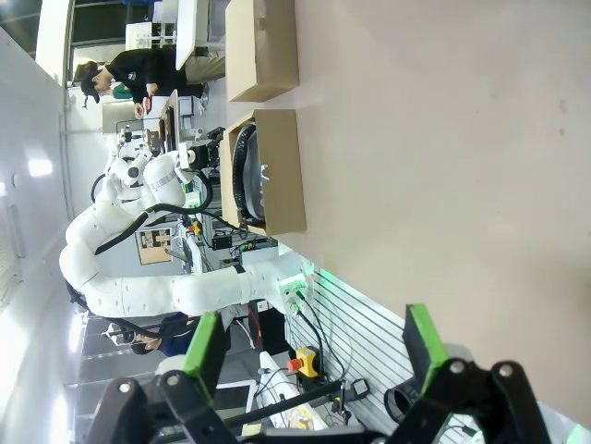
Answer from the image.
measured depth of the spot at pixel 353,250 - 0.533 m.
the spot at pixel 187,242–the spot at pixel 427,331 distance - 2.687 m.
camera range gap the spot at pixel 387,267 over the spot at pixel 422,421 - 0.385 m.
the spot at pixel 427,331 camera range - 0.110 m.
the spot at pixel 353,250 / the spot at pixel 422,421 distance - 0.461 m.
the spot at pixel 90,110/the spot at pixel 502,377 closer to camera - The spot at pixel 502,377.
range to the spot at pixel 187,242 - 2.630 m.
